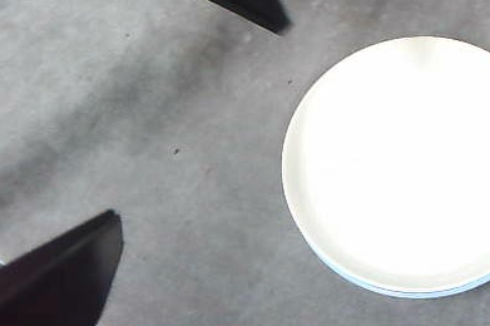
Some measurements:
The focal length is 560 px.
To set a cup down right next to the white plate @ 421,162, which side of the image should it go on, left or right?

right

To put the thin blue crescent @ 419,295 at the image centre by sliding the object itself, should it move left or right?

left

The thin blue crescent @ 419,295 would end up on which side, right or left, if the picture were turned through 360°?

right

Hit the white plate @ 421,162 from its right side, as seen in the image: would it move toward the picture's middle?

yes

